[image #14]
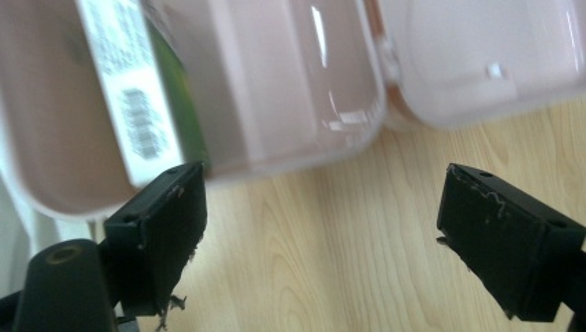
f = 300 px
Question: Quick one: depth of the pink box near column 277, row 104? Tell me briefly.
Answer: Depth: 25.1cm.

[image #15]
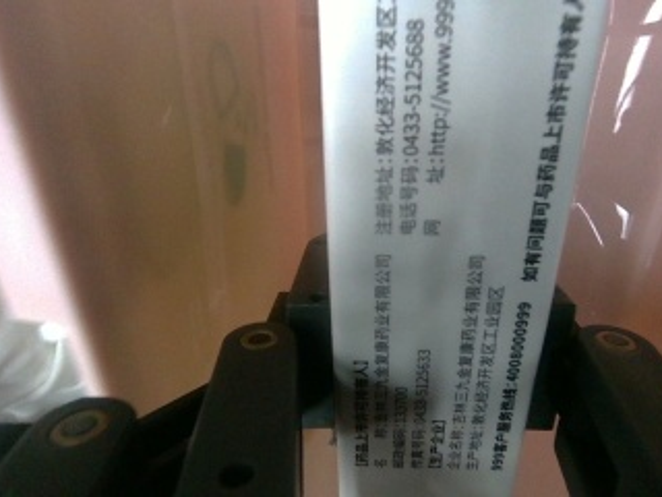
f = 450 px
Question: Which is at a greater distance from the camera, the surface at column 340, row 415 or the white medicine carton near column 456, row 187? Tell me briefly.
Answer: It's the surface at column 340, row 415.

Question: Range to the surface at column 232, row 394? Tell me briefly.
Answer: Approximately 6.3cm.

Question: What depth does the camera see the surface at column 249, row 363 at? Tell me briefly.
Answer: 7.0cm, roughly.

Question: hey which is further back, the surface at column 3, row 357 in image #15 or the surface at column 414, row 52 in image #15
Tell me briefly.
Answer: The surface at column 3, row 357 in image #15 is deeper.

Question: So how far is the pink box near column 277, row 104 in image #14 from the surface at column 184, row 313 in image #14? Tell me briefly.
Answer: I'd say 19.3cm.

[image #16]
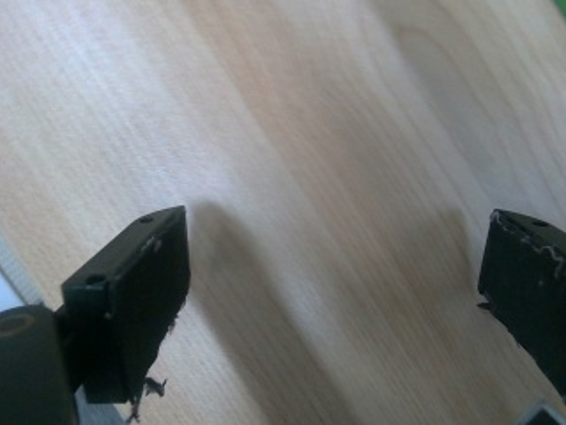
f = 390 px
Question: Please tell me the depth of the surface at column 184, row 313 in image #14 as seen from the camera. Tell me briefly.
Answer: Estimated at 25.3cm.

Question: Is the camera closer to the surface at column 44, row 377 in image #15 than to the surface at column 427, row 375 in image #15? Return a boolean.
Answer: false

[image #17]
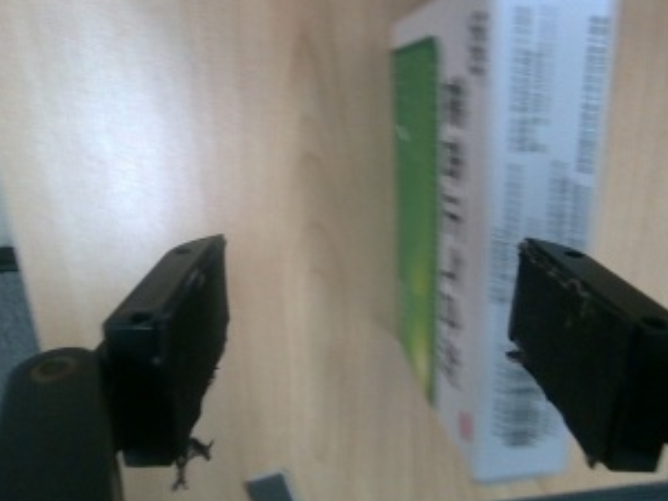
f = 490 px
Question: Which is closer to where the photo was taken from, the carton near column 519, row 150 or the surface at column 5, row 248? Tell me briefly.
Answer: The carton near column 519, row 150, by the look of it.

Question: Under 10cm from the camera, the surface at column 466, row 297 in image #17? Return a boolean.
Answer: false

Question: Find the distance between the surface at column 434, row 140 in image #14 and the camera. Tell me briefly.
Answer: 26.7cm, roughly.

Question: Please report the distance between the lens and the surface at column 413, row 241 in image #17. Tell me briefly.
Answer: Somewhere near 19.7cm.

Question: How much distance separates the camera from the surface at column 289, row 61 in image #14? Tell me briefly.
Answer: Roughly 25.0cm from the viewpoint.

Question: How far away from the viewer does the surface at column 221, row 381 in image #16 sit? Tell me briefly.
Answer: Roughly 11.2cm.

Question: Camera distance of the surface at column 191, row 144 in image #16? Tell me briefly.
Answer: Depth: 10.8cm.

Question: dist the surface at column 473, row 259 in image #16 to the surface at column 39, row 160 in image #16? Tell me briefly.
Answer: Looks like 12.6cm.

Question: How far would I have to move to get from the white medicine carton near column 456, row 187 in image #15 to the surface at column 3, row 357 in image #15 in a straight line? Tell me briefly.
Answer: It's about 28.0cm.

